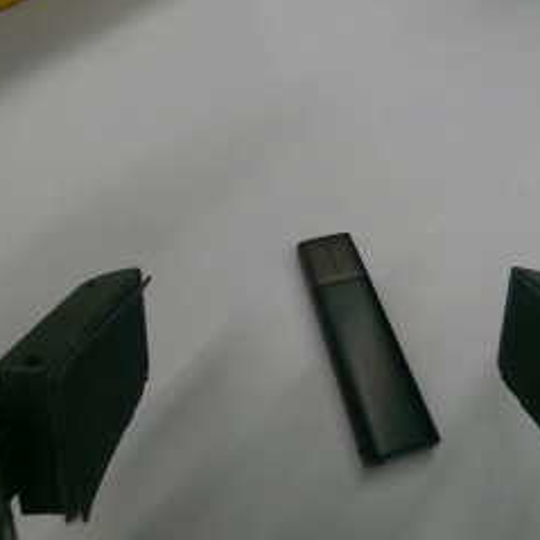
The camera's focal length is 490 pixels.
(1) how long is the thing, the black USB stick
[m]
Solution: 0.060 meters
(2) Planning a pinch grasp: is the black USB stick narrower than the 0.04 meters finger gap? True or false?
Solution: true
